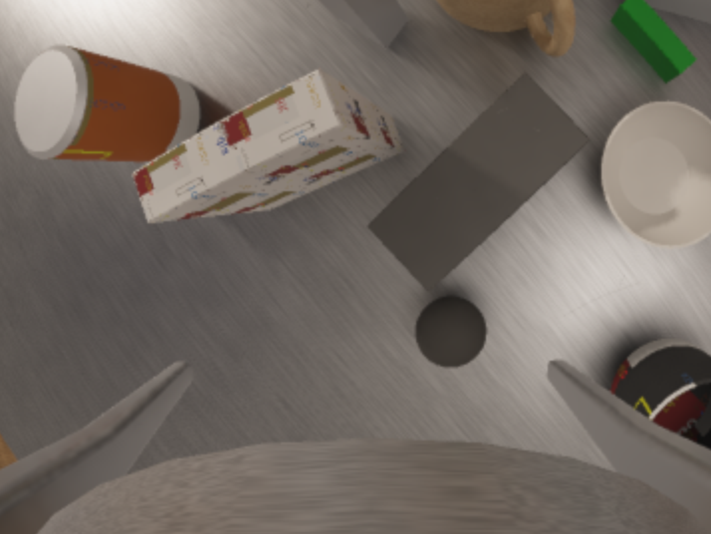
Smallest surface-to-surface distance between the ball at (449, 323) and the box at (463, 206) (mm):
10 mm
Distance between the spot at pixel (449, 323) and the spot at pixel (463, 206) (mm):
66 mm
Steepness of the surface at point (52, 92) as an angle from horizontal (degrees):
0°
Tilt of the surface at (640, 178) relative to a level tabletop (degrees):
0°
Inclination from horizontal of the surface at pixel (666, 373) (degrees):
89°
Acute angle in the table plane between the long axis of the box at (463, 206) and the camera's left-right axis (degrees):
45°
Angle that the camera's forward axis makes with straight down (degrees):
18°
